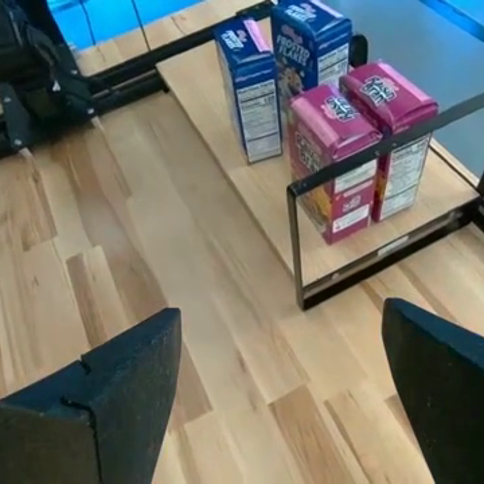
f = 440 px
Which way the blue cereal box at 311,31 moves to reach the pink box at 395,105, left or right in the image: right.
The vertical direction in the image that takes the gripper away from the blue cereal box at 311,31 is down.
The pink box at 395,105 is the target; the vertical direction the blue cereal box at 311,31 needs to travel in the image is down.
